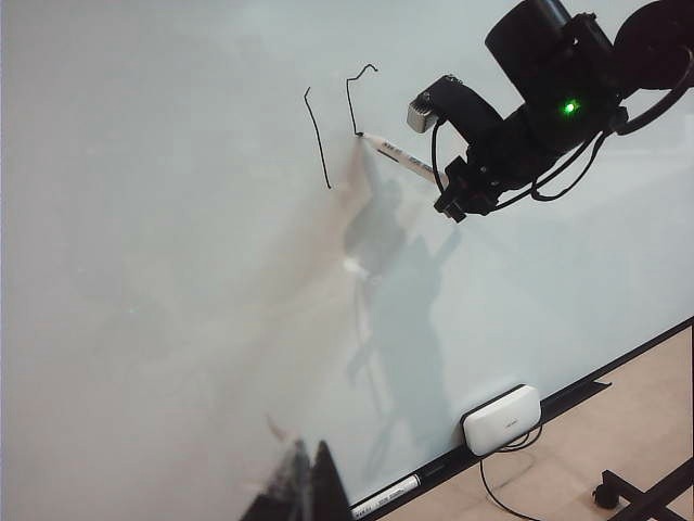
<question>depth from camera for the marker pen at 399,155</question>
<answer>580mm.</answer>
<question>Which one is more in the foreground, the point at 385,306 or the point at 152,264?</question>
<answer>The point at 152,264.</answer>
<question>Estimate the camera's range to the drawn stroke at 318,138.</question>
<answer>539mm.</answer>
